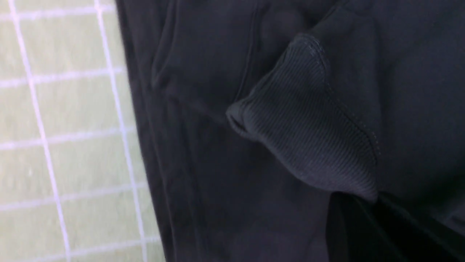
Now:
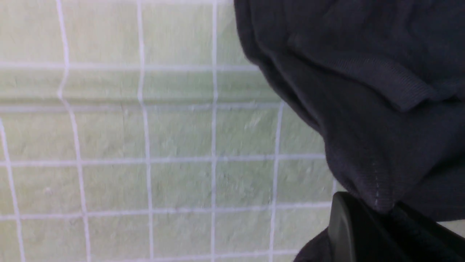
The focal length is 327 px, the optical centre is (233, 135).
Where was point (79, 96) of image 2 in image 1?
out of view
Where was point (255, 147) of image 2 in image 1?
out of view
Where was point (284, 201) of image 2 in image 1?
out of view
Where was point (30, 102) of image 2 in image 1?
out of view
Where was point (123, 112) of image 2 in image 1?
out of view
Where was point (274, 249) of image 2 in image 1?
out of view
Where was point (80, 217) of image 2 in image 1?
out of view
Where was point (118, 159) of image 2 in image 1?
out of view
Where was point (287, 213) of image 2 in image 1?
out of view
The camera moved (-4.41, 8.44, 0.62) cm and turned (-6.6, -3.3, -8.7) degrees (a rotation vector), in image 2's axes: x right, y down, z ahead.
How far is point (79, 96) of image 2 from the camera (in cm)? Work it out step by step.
Same point in image 1: out of view, so can't triangulate
Estimated depth ≈ 22.0 cm
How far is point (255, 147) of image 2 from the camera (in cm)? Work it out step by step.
Same point in image 1: out of view, so can't triangulate
Estimated depth ≈ 24.6 cm
